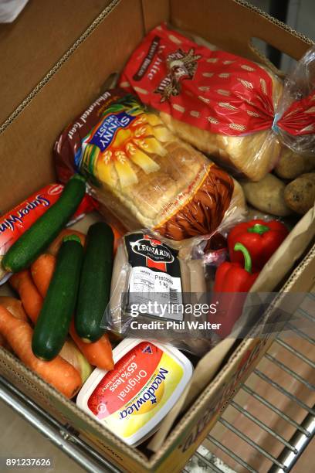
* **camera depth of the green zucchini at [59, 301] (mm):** 1106
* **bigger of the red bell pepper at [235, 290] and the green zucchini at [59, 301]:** green zucchini
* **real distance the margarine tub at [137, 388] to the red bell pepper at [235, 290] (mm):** 188
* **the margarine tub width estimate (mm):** 111
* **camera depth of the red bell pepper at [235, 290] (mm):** 1126
